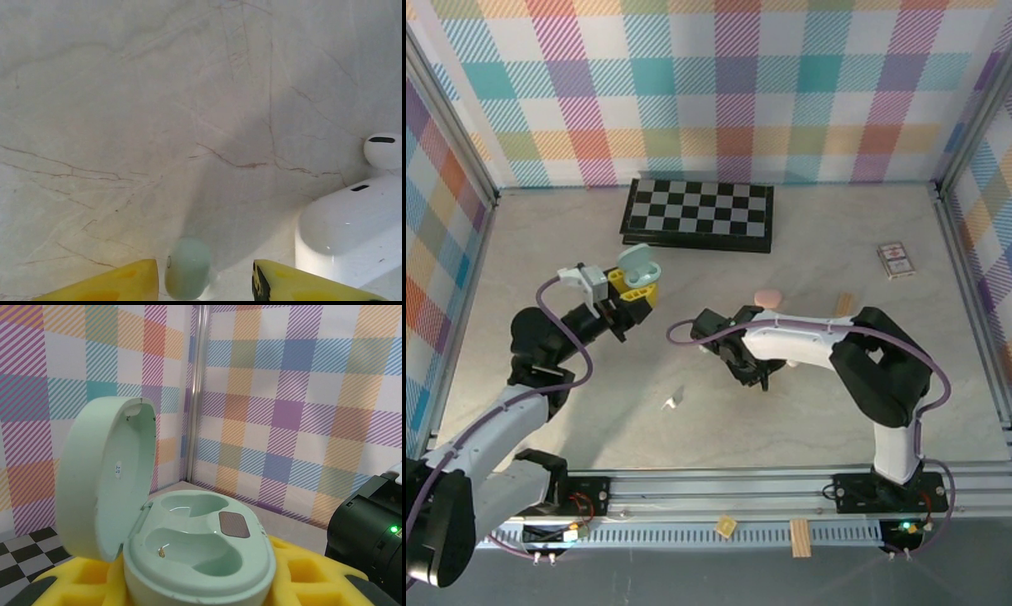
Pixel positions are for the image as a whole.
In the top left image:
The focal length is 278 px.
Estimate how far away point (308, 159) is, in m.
0.110
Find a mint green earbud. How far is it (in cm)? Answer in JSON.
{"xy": [188, 269], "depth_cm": 9.2}
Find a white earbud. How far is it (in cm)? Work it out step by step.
Location: (394, 150)
Edges: (396, 133), (396, 168)
Apparent span = 168 - 133 = 35 px
True span ~ 1.4 cm
Depth = focal length * true span / apparent span = 278 * 1.4 / 35 = 11.1 cm
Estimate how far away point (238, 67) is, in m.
0.087
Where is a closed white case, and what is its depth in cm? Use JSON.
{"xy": [359, 228], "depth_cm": 10.4}
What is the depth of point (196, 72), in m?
0.083
